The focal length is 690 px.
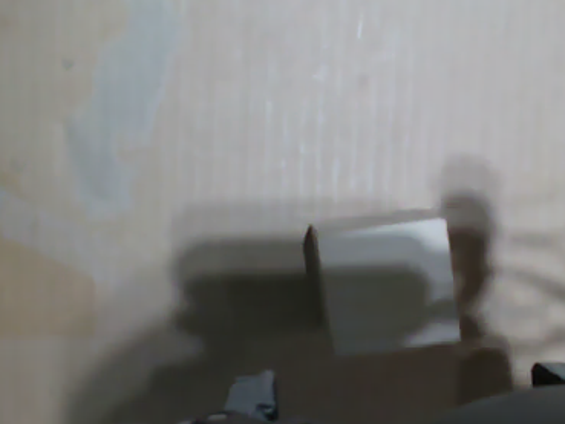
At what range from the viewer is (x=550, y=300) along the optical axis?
1.047ft

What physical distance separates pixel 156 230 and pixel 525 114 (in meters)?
0.175

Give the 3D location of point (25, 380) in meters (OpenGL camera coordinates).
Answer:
(-0.119, -0.078, -0.321)

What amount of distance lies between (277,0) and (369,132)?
0.234 ft

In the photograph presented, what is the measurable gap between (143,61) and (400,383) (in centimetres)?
18.8

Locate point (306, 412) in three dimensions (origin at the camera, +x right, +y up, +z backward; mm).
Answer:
(11, -93, -322)

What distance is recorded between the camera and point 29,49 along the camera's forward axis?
0.309 metres

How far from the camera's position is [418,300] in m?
0.267

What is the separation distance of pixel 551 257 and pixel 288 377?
0.133m

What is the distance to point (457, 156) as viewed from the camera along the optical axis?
0.315m

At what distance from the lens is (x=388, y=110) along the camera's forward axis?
0.313 m

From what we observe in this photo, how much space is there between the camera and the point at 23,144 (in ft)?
1.025

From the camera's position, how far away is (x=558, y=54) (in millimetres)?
312

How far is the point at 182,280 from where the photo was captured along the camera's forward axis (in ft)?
1.040

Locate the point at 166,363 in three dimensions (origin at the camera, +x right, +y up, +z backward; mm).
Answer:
(-54, -70, -320)

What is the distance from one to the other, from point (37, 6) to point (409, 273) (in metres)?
0.198

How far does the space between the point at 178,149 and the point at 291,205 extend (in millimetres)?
57

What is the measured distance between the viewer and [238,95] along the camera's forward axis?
1.023 ft
